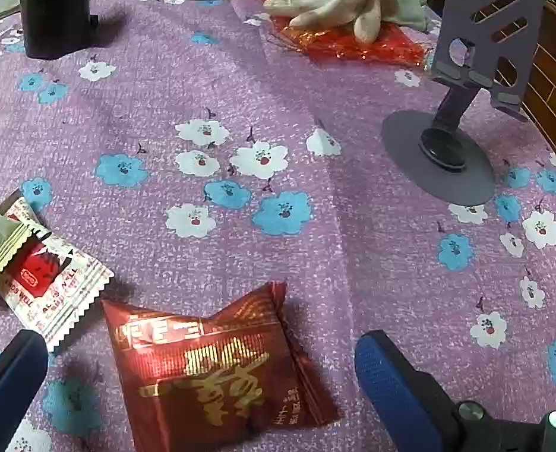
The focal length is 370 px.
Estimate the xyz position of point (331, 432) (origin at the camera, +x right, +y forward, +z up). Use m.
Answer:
(0.021, 0.108, -0.069)

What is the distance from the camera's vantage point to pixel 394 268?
154 millimetres

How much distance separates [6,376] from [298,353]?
0.278 ft

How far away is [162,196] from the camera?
15.8 centimetres

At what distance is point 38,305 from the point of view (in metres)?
0.111

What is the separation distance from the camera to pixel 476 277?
0.158m

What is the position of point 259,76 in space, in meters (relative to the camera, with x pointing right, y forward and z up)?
(-0.009, 0.207, 0.090)

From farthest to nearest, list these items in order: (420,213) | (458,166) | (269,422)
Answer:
(458,166)
(420,213)
(269,422)

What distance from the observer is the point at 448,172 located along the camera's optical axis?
0.201m

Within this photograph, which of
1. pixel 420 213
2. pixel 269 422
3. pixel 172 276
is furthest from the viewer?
pixel 420 213

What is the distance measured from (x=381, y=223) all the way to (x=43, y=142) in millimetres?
185

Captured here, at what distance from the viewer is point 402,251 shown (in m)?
0.160

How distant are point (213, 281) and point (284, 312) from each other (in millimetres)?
29

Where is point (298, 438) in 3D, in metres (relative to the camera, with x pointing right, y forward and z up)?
(0.010, 0.106, -0.069)

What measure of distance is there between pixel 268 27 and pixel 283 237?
20.4cm

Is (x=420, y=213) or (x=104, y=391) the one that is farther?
(x=420, y=213)

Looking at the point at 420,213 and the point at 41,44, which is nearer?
the point at 420,213

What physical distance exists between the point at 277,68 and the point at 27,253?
187 millimetres

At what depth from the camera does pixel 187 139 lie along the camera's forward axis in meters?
0.183

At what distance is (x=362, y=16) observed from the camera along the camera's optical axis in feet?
0.904

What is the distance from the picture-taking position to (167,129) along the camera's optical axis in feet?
0.612

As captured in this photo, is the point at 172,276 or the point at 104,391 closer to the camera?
the point at 104,391

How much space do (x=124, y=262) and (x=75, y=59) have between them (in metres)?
0.186
